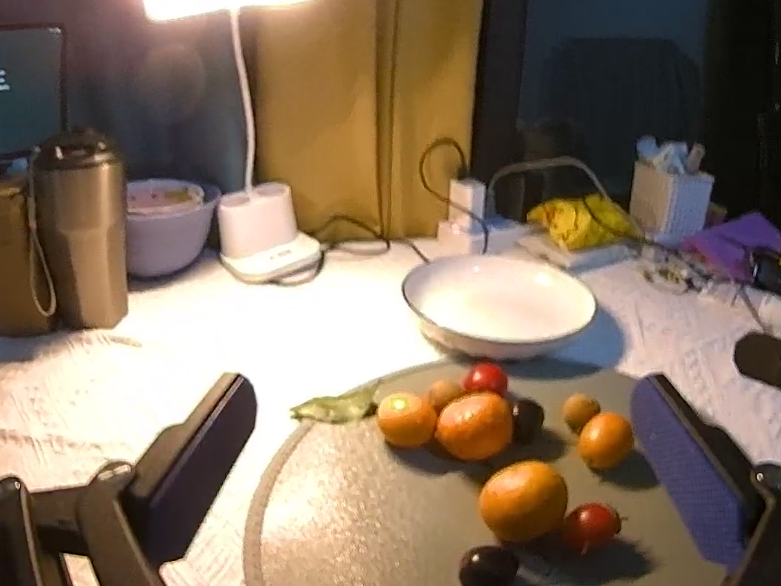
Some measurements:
### If the arm was aimed at the green leaf but stopped at the red cherry tomato at (589, 526), on which side of its target did it miss, right or left?
right

### To push the bigger orange at (474, 426) away from the green leaf, should I put my hand on the right or left side of the bigger orange at (474, 426), as seen from the camera?
left

### If a reach ended at the small orange at (606, 439) instead of the bigger orange at (474, 426), which way must the arm go to fix it, right or left?
left

